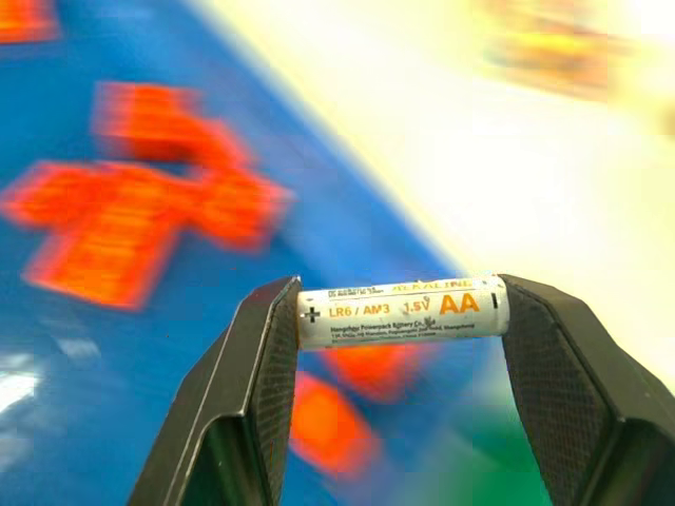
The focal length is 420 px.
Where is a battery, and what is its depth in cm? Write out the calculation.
Pixel: (403, 311)
Endpoints: (300, 321), (508, 304)
Apparent span = sqrt((508 - 300)^2 + (321 - 304)^2) = 209 px
Real span ≈ 4.6 cm
Distance from the camera = focal length * real span / apparent span = 420 * 4.6 / 209 = 9.2 cm
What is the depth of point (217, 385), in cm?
6.3
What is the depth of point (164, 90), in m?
0.224
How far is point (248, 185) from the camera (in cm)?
21.1
